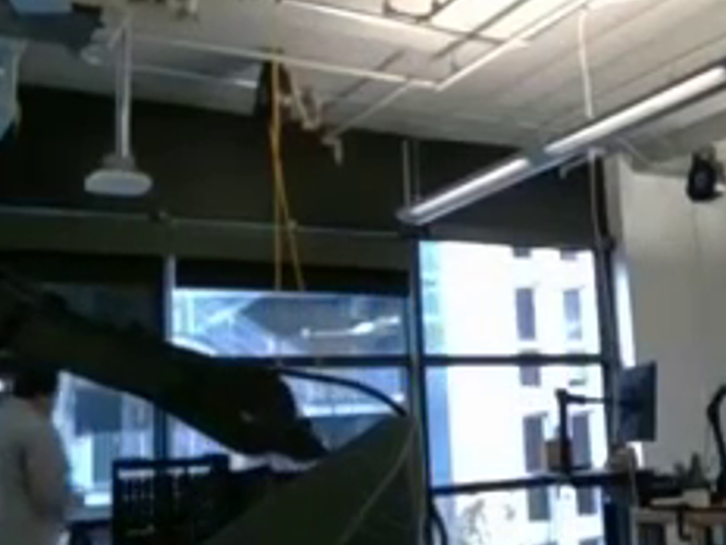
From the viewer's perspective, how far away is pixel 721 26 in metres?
3.749

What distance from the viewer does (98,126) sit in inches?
172.43

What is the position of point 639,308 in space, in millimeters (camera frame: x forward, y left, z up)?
(4628, -1293, -167)

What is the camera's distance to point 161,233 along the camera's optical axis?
4415 mm

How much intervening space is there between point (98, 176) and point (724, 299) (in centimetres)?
276.4

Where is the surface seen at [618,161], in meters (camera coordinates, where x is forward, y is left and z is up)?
(4.789, -1.226, 0.535)

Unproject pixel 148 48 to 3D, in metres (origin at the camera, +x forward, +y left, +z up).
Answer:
(3.957, 0.757, 0.815)

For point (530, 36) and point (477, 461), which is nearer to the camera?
point (530, 36)

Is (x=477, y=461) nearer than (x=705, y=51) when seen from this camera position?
No

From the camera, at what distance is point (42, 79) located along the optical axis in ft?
13.851

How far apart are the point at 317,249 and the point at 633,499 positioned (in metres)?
1.770

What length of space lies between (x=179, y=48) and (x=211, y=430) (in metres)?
3.406

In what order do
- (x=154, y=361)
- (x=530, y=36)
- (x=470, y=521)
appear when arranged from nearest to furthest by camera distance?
(x=154, y=361) < (x=530, y=36) < (x=470, y=521)

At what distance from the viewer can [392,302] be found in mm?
4743

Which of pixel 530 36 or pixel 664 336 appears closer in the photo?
pixel 530 36

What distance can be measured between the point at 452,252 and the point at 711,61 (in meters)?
1.513

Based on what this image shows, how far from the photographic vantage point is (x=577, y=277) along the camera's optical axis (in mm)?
4789

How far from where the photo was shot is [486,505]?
4594 mm

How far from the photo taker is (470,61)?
399.4 centimetres

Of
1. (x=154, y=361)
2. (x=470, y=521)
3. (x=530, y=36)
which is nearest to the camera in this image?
(x=154, y=361)

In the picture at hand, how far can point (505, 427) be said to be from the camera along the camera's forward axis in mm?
4662

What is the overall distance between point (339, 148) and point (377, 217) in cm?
35.4

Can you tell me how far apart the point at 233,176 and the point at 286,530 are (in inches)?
178.51
